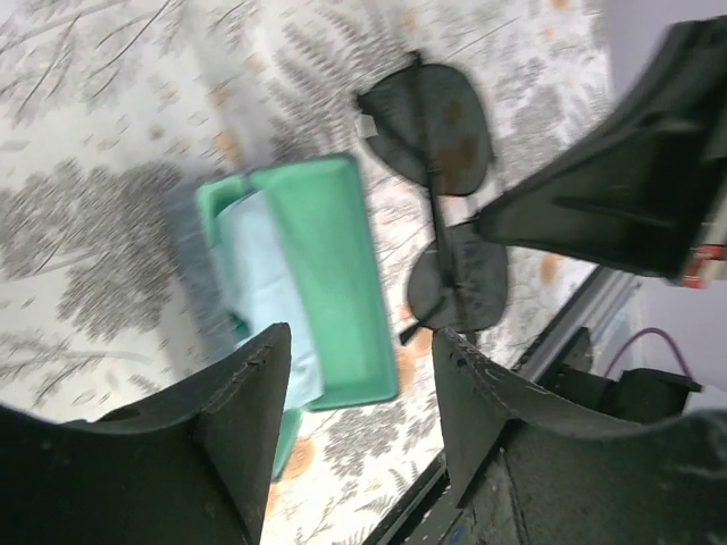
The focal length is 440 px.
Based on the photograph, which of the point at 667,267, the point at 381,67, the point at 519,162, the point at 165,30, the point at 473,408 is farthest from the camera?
the point at 519,162

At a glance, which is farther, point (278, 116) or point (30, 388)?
point (278, 116)

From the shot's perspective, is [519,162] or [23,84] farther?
[519,162]

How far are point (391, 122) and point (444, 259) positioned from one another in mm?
72

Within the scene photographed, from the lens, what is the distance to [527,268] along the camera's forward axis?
49.1 centimetres

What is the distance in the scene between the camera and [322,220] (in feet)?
0.87

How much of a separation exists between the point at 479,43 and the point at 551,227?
10.58 inches

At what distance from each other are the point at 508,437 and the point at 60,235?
0.713 ft

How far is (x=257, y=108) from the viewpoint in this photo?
0.860 ft

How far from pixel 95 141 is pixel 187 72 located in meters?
0.06

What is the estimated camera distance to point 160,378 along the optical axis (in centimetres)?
24.2

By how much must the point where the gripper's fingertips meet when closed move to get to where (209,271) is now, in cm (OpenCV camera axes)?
(-6.7, -2.1, 4.8)

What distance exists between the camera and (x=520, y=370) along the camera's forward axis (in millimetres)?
504

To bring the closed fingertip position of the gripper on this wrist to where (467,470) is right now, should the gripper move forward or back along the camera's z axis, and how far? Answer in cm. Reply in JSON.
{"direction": "back", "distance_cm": 5.1}

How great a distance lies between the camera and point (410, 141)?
0.18m

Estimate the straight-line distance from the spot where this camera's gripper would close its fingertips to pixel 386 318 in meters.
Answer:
0.13

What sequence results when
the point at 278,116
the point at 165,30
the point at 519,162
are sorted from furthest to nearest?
1. the point at 519,162
2. the point at 278,116
3. the point at 165,30

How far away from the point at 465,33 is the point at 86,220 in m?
0.33

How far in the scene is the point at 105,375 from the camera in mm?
223

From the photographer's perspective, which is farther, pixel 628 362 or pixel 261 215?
pixel 628 362

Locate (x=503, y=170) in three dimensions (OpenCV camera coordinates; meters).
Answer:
(0.138, -0.105, 0.440)

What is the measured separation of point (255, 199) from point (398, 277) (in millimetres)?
146

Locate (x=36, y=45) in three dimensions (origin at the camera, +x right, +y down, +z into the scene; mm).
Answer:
(-144, -101, 192)

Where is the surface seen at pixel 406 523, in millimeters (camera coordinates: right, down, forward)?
(37, 225, 399)

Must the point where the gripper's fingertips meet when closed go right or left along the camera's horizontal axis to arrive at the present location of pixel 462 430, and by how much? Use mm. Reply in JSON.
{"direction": "right", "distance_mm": 25}

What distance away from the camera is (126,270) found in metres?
0.23

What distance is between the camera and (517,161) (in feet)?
1.49
